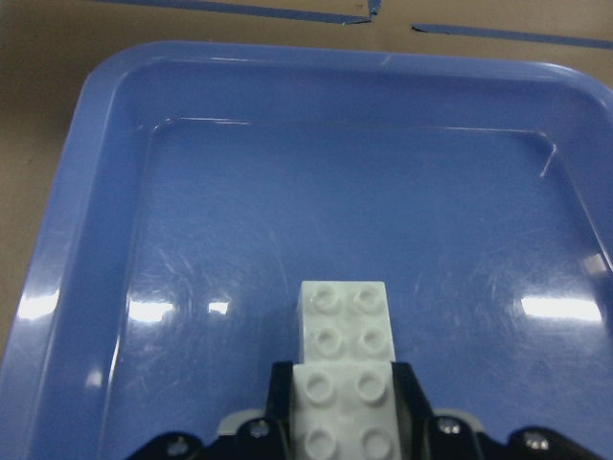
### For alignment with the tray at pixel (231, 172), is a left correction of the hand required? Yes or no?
yes

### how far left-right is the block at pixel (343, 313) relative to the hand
right 1 mm

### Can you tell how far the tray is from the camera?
216 mm

